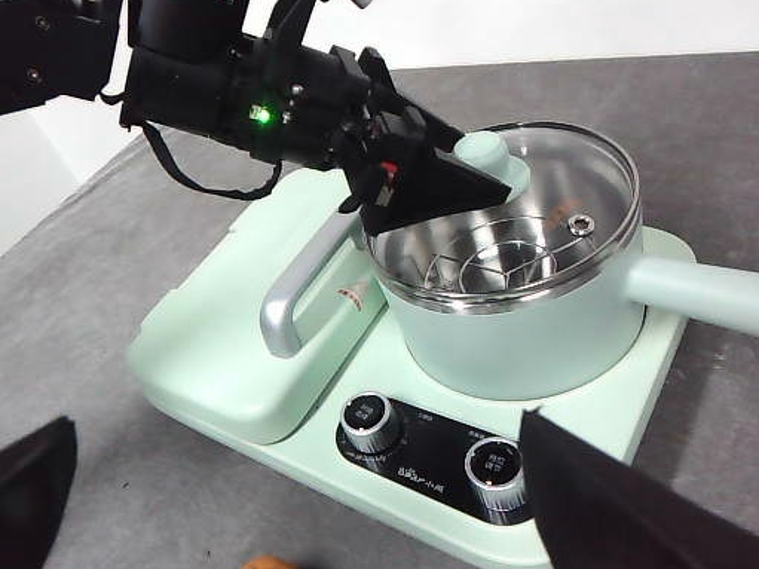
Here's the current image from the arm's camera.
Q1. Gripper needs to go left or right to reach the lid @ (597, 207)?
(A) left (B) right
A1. B

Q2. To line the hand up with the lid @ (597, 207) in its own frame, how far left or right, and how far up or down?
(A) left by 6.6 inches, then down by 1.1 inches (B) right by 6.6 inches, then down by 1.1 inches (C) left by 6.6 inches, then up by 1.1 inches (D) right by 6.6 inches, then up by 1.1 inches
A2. B

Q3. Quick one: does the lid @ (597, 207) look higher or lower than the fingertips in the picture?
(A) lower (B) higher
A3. B

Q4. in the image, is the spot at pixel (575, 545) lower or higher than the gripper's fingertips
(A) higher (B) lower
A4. B

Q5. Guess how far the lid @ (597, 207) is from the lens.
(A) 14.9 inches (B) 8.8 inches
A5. A

